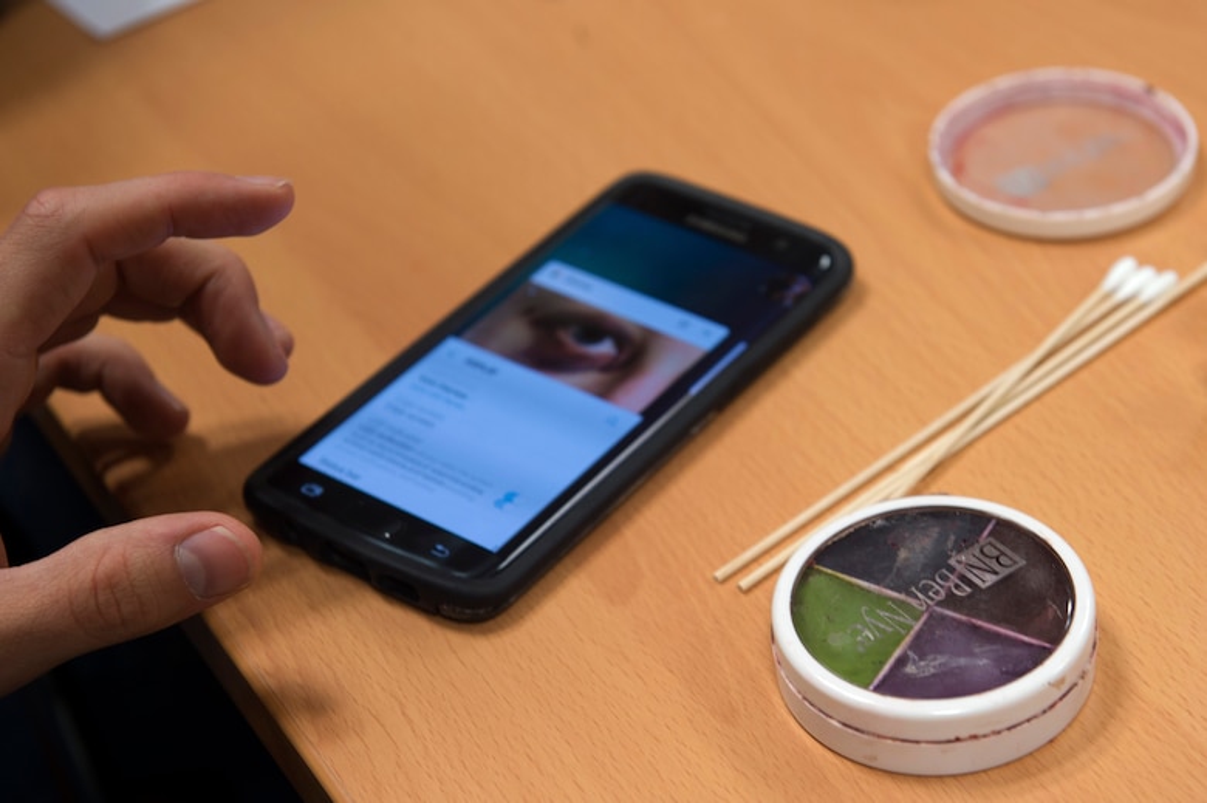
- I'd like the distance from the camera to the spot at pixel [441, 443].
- It's roughly 44.1 centimetres from the lens.
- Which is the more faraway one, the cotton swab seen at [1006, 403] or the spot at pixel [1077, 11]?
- The spot at pixel [1077, 11] is the more distant one.
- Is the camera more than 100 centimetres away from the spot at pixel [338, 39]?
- nope
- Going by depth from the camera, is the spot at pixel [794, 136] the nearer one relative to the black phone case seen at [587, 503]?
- nope
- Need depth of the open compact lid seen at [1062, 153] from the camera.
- Its depth is about 48.6 centimetres.
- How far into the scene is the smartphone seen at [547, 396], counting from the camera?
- Around 44.8 centimetres.
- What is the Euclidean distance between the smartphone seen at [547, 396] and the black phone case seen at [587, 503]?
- Around 3.4 centimetres.
